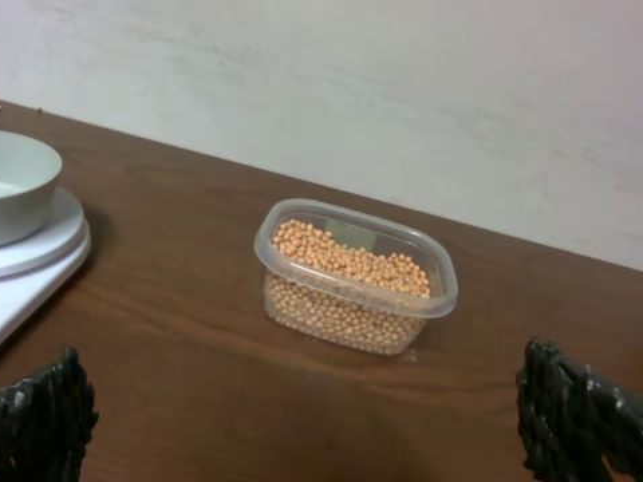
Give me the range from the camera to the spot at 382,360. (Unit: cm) 34.6 centimeters
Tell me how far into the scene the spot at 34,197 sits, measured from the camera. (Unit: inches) 11.2 inches
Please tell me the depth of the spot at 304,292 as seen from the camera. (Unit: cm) 32.1 centimeters
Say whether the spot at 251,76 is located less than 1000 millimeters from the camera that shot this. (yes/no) yes
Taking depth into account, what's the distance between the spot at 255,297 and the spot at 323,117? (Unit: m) 0.299 meters
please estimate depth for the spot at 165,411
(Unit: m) 0.261 meters
